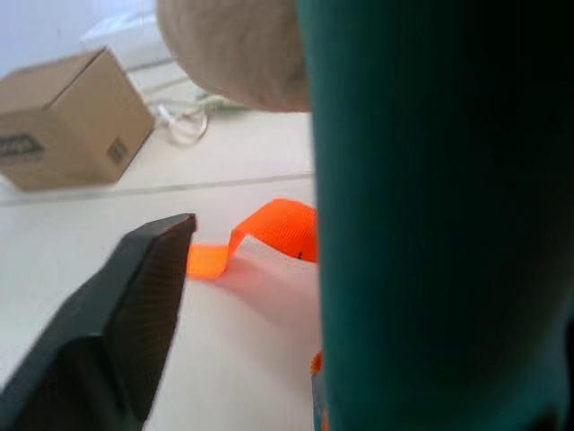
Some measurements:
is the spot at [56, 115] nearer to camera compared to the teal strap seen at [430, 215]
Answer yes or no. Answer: no
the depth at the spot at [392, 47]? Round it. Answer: 5 cm
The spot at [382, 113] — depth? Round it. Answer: 5 cm
